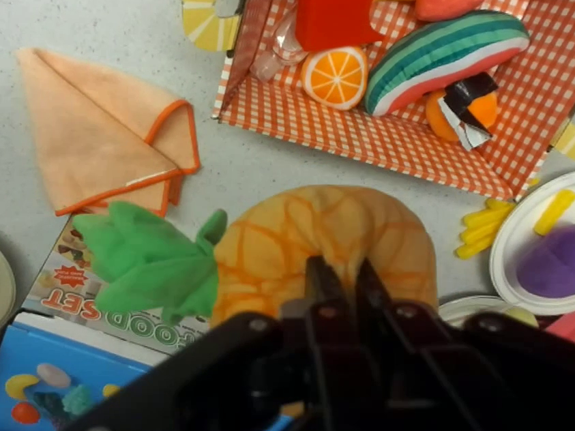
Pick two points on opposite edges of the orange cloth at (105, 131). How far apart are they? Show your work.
True span ~ 14.5 cm
Opposite edges: (31, 131), (195, 132)
Span in the image = sqrt((195 - 31)**2 + (132 - 131)**2) = 164 px
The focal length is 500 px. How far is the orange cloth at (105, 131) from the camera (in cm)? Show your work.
Distance = focal length * true span / span in the image = 500 * 14.5 / 164 = 44.2 cm
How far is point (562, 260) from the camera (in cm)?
49.2
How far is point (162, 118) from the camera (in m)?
0.44
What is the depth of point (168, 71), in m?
0.44
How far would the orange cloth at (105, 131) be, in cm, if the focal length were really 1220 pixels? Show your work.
Distance = focal length * true span / span in the image = 1220 * 14.5 / 164 = 107.9 cm
